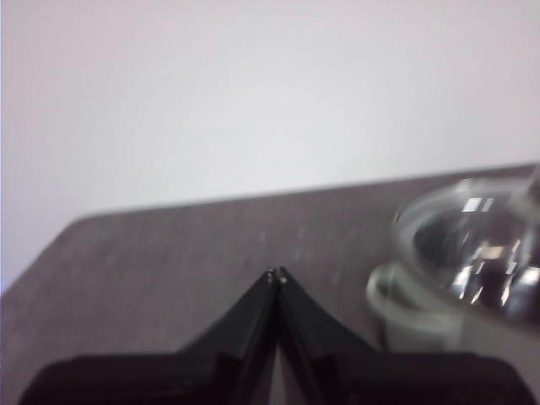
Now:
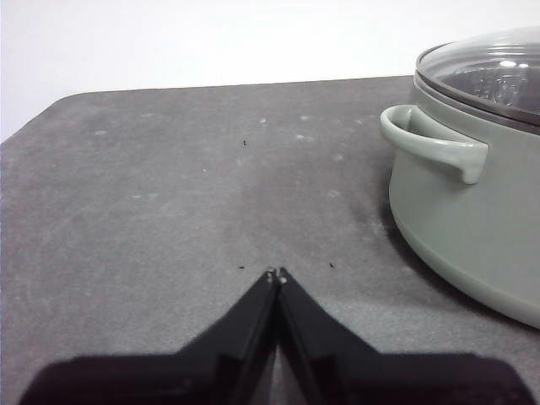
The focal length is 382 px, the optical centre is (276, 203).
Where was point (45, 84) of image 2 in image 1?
[57, 210]
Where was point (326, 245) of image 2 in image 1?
hidden
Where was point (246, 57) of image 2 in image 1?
[243, 174]
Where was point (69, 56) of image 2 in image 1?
[81, 184]
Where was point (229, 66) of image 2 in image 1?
[228, 182]
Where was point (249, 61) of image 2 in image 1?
[246, 176]
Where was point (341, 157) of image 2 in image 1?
[337, 277]
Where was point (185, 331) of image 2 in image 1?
out of view
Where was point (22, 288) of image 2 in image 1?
out of view
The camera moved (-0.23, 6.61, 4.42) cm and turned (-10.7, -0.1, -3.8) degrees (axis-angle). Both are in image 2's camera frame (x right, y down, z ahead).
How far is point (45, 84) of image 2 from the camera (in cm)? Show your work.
In image 1: (57, 210)
Lens distortion: small
Without the rotation = (57, 210) rotated by (10.7, 0.1, 3.8) degrees = (56, 123)
Shift in y = 123 − 84 = 39 px
Pixels from centre = 123 − 203 = -80 px
Depth = (focal length × move down − pixels from centre × move ahead) ÷ shift = (382 × 6.61 − (-80) × 4.42) ÷ 39 = (2525.02 − (-353.6)) ÷ 39 = 2878.62 ÷ 39 = 73.8 cm
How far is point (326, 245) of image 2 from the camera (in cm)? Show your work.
In image 1: hidden, so can't triangulate
Depth ≈ 33.8 cm
